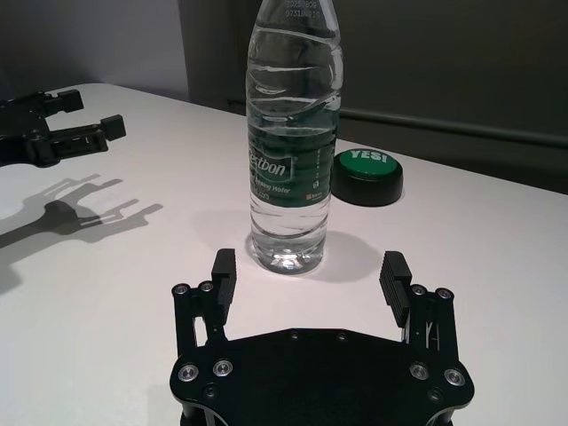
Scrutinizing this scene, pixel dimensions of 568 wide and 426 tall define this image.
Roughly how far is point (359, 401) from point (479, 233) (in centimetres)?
31.2

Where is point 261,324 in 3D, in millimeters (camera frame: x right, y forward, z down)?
(-18, 253, 78)

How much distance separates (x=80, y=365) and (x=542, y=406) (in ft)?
0.945

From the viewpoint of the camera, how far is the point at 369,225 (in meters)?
0.357

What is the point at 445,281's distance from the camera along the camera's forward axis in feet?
0.964

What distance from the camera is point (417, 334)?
0.129m

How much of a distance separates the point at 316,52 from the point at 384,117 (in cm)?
58.6

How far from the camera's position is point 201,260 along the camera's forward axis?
1.006 feet

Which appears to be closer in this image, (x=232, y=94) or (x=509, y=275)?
(x=509, y=275)

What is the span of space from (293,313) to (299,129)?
13.4 centimetres

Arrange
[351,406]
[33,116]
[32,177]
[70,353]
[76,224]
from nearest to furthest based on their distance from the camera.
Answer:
[351,406] → [70,353] → [33,116] → [76,224] → [32,177]

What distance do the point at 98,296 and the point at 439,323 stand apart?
0.247 metres

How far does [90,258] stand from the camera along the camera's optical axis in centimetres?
30.5

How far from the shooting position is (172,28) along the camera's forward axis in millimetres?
629

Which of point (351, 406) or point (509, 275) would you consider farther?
point (509, 275)

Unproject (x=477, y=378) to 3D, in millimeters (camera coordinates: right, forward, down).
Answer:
(124, 223, 104)

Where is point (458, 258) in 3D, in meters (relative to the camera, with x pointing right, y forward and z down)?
(0.158, 0.319, 0.038)

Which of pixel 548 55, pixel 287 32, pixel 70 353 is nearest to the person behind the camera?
pixel 287 32

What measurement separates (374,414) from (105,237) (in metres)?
0.308

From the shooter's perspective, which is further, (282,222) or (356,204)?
(356,204)

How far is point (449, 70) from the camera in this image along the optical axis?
83.7 centimetres

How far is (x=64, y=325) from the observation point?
247 mm

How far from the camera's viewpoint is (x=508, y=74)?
799mm
